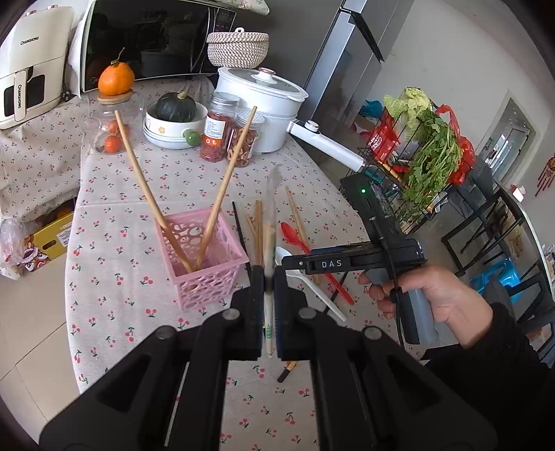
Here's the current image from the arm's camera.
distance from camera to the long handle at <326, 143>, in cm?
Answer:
Its depth is about 47.8 cm.
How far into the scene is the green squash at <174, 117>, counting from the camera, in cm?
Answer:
Estimated at 38.9 cm.
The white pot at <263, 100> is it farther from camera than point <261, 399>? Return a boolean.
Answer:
True
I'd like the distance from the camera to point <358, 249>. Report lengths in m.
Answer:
Approximately 0.195 m.
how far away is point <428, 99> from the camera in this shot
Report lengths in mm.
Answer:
Looks like 348 mm.
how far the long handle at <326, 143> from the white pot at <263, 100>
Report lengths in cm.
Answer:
Best guess: 18.2 cm.
